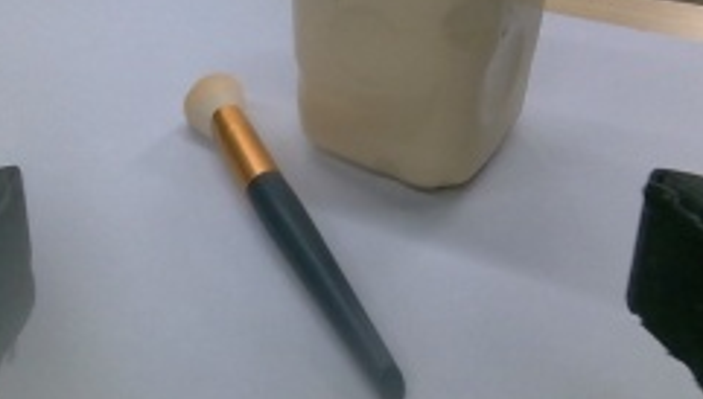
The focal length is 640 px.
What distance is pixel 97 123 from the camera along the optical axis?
29.8 cm

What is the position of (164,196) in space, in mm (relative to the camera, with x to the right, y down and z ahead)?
(-78, -1, 258)

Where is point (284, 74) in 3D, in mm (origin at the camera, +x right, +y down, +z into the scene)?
(-36, -67, 334)

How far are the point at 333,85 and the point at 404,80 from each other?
0.105 feet

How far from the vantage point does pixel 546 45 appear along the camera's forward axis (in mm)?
362

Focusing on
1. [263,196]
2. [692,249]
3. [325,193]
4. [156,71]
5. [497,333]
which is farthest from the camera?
[156,71]

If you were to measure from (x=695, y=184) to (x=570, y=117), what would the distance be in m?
0.23

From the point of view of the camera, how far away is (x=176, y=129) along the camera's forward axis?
29.4 cm

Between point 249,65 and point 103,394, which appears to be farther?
point 249,65

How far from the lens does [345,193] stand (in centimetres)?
26.2

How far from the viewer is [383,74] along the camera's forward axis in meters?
0.23

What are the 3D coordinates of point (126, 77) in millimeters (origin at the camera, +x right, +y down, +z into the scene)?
(-123, -67, 332)

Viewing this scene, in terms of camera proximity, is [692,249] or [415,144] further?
[415,144]

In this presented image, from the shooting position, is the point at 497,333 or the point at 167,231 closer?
the point at 497,333

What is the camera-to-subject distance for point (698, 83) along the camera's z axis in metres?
0.33

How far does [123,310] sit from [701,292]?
18.1cm

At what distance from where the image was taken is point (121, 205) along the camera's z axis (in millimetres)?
253

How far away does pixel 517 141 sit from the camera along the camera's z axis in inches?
11.50

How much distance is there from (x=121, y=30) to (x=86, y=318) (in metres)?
0.23

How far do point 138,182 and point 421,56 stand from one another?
0.13m

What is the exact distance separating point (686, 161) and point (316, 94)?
0.16 metres

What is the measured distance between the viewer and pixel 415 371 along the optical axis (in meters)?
0.20

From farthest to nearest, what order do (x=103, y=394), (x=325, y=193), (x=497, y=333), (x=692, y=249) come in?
(x=325, y=193) → (x=497, y=333) → (x=103, y=394) → (x=692, y=249)
